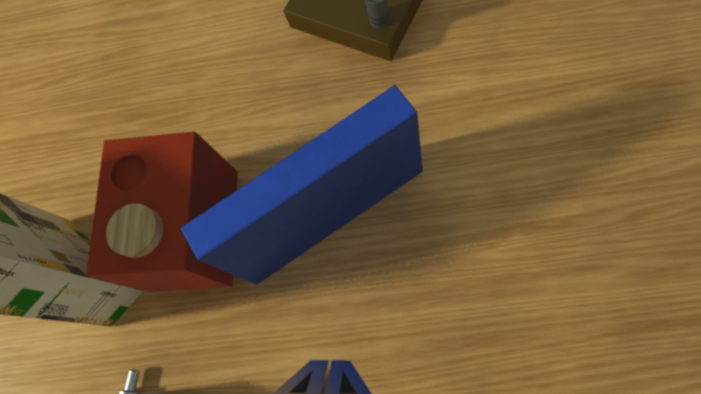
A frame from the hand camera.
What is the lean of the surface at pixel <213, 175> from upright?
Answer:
0 degrees
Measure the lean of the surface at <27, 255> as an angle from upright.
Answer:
0 degrees
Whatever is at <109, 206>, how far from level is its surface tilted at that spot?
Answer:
0 degrees
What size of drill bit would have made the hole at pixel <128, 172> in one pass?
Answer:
2 cm
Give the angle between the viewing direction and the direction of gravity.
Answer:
21 degrees
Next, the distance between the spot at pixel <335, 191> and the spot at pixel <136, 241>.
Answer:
9 cm
